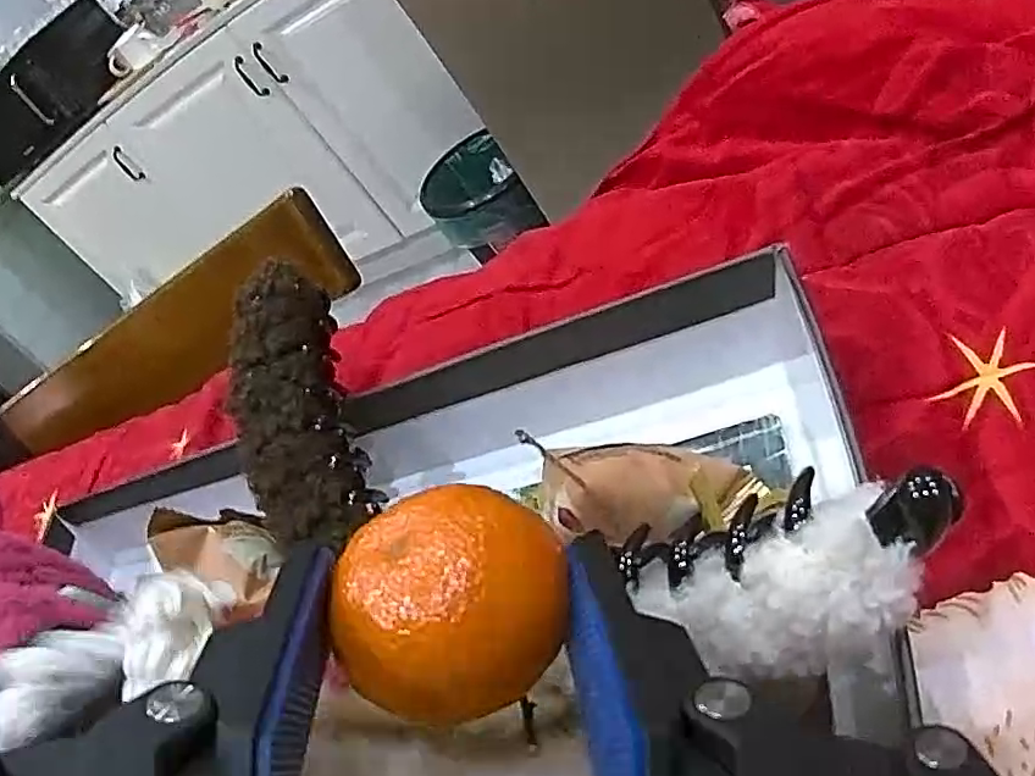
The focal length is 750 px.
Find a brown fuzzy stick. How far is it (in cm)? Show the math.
Position in the image: (286, 403)
Endpoints: (236, 422), (343, 395)
Span in the image = sqrt((343 - 236)^2 + (422 - 395)^2) = 110 px
Actual span ≈ 3.4 cm
Depth = focal length * actual span / span in the image = 750 * 3.4 / 110 = 23.2 cm
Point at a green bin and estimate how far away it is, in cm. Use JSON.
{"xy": [463, 177], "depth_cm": 149.1}
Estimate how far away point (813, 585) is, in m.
0.10
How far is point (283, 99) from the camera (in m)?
1.54
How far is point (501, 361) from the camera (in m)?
0.20
